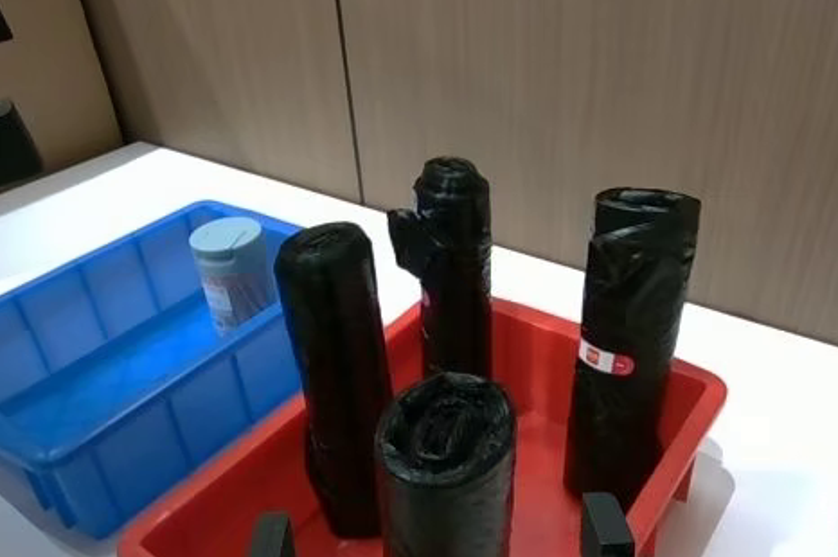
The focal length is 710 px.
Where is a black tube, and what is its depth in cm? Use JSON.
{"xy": [445, 500], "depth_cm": 18.7}
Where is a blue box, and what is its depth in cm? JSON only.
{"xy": [45, 390], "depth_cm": 47.8}
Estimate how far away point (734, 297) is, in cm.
50.8
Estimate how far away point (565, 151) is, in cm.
53.4
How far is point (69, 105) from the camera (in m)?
0.82
